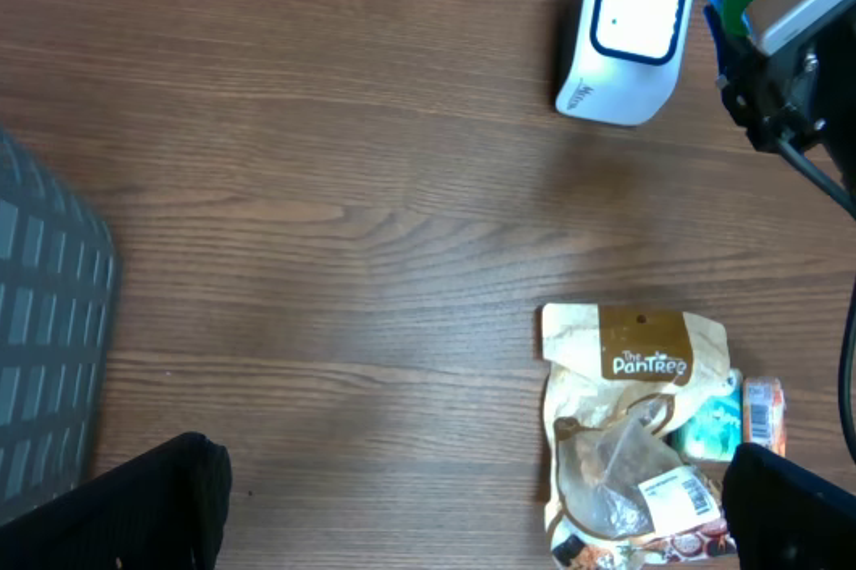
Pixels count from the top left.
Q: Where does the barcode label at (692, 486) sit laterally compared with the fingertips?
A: 16 centimeters right.
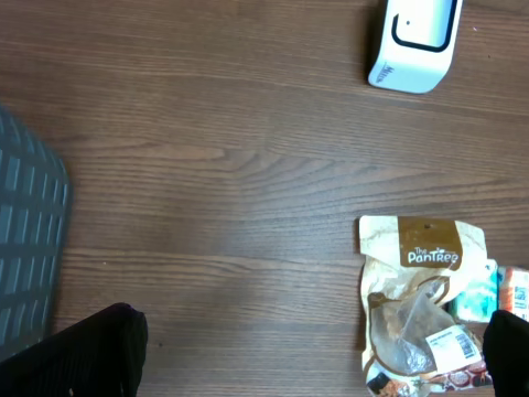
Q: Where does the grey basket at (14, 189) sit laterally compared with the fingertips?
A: 21 centimeters left.
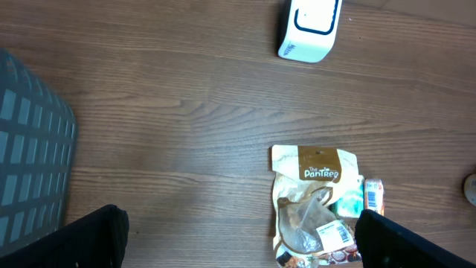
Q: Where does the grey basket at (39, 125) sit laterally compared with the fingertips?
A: 21 centimeters left.
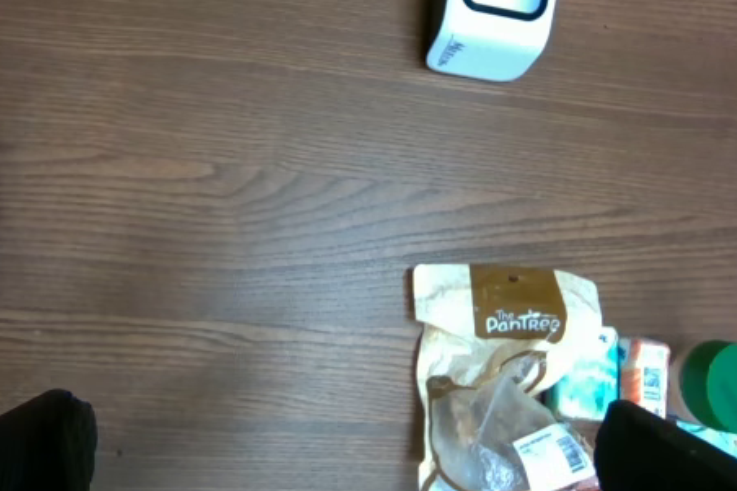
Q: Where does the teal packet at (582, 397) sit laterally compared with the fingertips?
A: 19 centimeters right.
